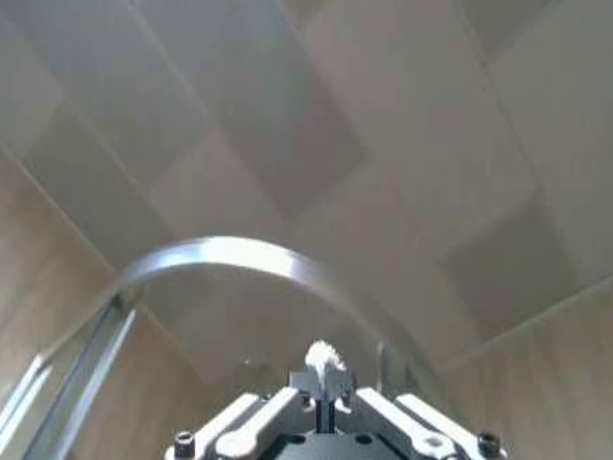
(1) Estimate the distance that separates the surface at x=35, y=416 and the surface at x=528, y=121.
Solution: Approximately 1.363 metres.
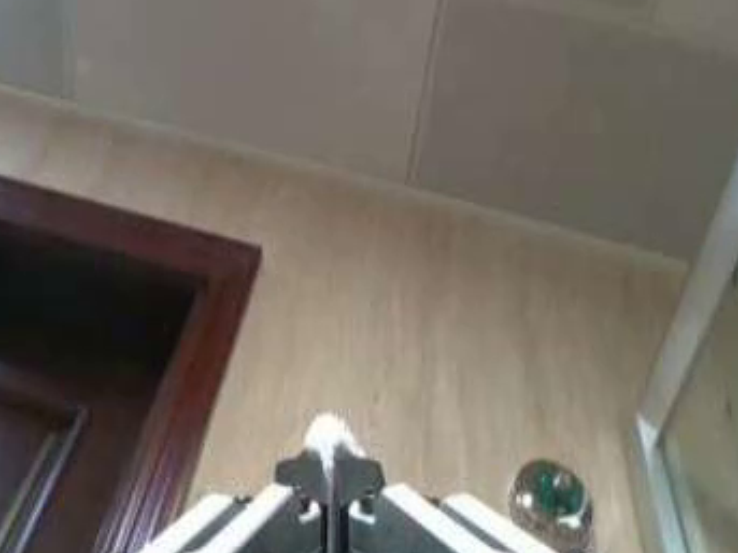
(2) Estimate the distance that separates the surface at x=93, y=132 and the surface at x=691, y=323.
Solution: Approximately 0.952 metres.
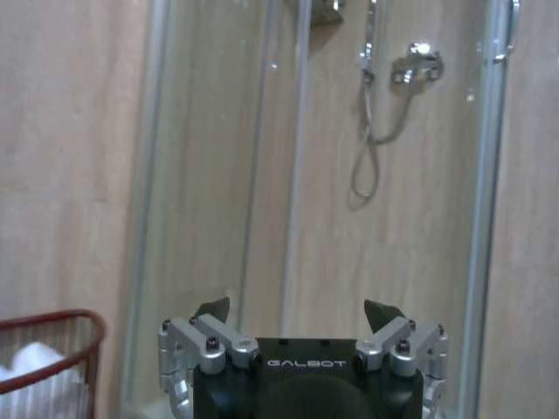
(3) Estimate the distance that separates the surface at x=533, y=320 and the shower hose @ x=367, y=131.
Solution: Approximately 0.830 metres.
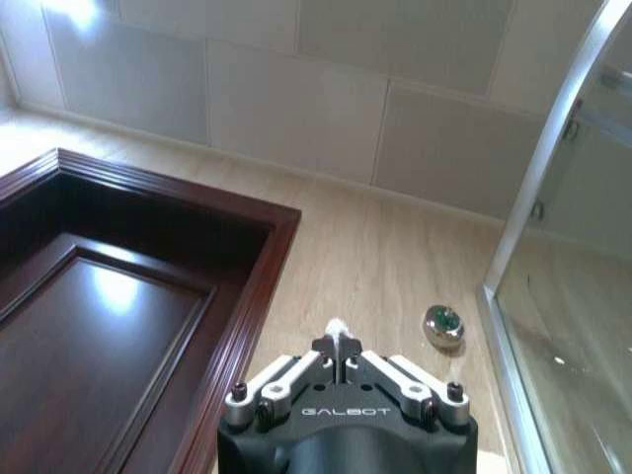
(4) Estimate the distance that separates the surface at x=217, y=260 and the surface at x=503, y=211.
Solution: Approximately 0.940 metres.
